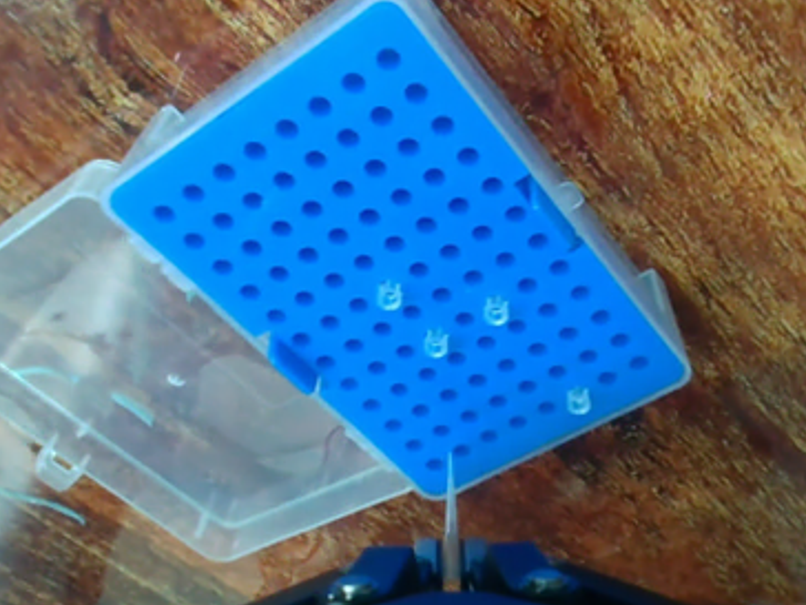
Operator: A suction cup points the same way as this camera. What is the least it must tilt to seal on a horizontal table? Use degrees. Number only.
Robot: 38
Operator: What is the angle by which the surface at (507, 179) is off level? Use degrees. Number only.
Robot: 2
